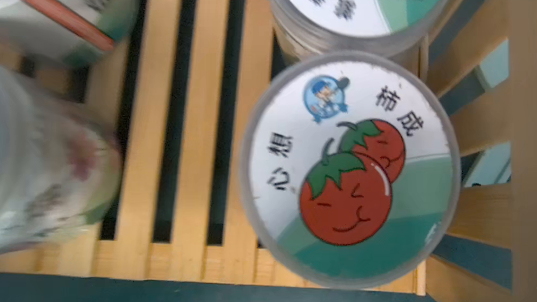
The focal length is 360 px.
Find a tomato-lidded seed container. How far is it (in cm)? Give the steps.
Location: (351, 164)
Endpoints: (239, 167), (459, 172)
Size in the image = √((459 − 239)² + (172 − 167)²) = 220 px
Physical size ≈ 8.2 cm
Distance from the camera = focal length × physical size ÷ size in the image = 360 × 8.2 ÷ 220 = 13.4 cm
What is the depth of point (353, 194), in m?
0.135
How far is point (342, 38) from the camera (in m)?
0.151
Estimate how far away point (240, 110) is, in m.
0.231
